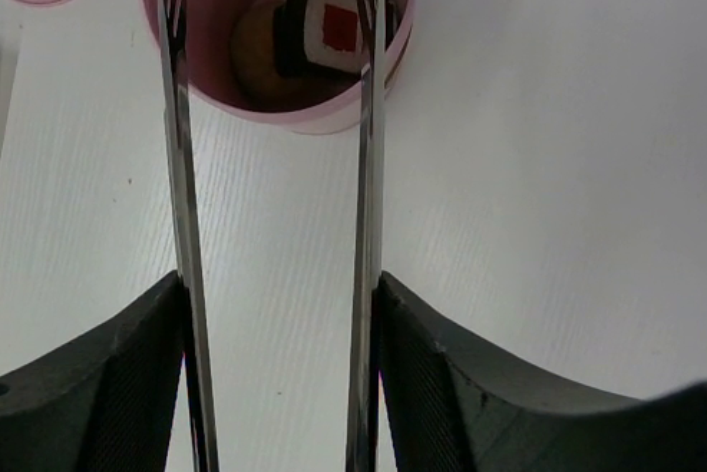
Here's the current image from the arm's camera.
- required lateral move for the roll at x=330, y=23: right
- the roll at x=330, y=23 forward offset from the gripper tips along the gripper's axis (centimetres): 17
